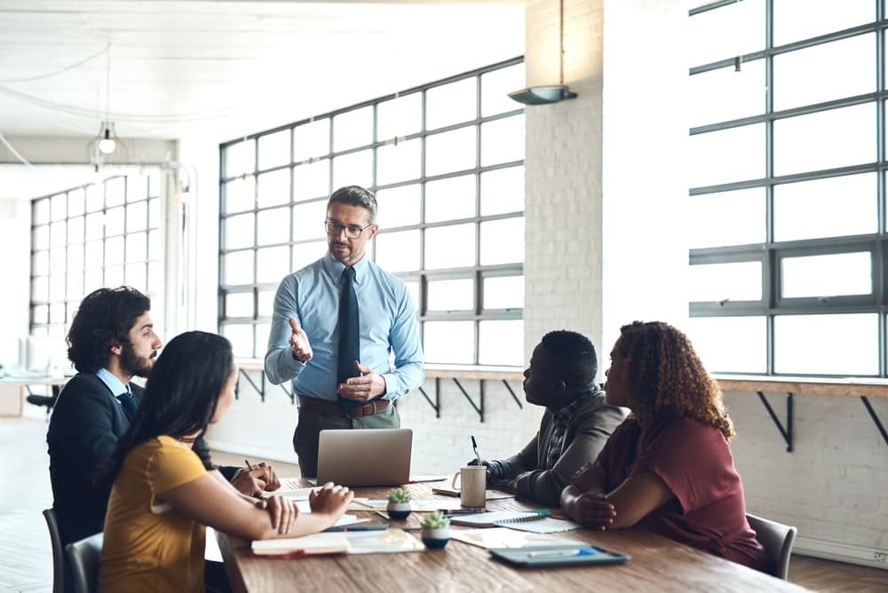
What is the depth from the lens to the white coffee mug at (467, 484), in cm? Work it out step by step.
Opposite edges: (469, 465), (469, 509)
True size parallel to the image plane ≈ 11.5 cm
Size in pixels = 509 − 465 = 44 px
Focal length ≈ 960 px
Depth = focal length × true size ÷ size in pixels = 960 × 11.5 ÷ 44 = 250.9 cm
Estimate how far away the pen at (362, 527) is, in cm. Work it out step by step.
Opposite edges: (327, 529), (391, 525)
True size parallel to the image plane ≈ 14.7 cm
Size in pixels = √((391 − 327)² + (529 − 525)²) = 64 px
Depth = focal length × true size ÷ size in pixels = 960 × 14.7 ÷ 64 = 220.5 cm
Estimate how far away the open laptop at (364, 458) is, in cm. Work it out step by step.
Opposite edges: (317, 459), (411, 457)
True size parallel to the image plane ≈ 27.9 cm
Size in pixels = √((411 − 317)² + (459 − 457)²) = 94 px
Depth = focal length × true size ÷ size in pixels = 960 × 27.9 ÷ 94 = 284.9 cm
